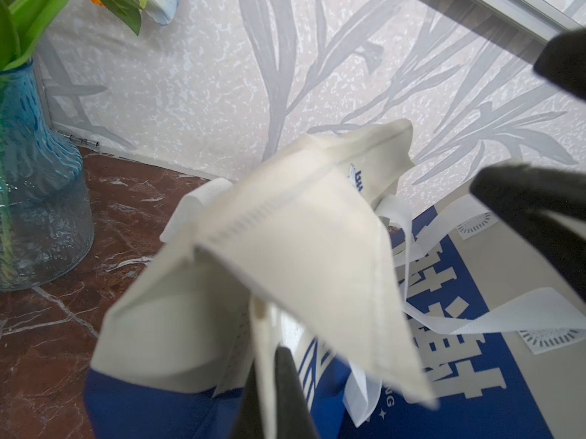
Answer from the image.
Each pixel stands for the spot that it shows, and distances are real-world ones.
<question>So how far is the point at <549, 413> from the point at <488, 86>?</question>
<answer>Estimated: 50.9 centimetres.</answer>
<question>So how far is the point at <53, 51> from the point at <547, 303>?</question>
<answer>Estimated: 59.5 centimetres.</answer>
<question>So how far is the point at <47, 246> from the point at <395, 399>?</question>
<answer>Estimated: 34.5 centimetres.</answer>
<question>Which has the larger depth value, the point at <28, 426> or the point at <47, 246>?</question>
<answer>Farther: the point at <47, 246></answer>
<question>What's the distance to the point at <488, 86> from the camera position?</question>
<answer>Somewhere near 47.9 centimetres.</answer>
<question>Check: the point at <395, 399> nearer than 31 centimetres to camera? Return a boolean.</question>
<answer>true</answer>
<question>What distance separates the point at <549, 413> from the camera?</question>
<answer>About 14.1 centimetres.</answer>
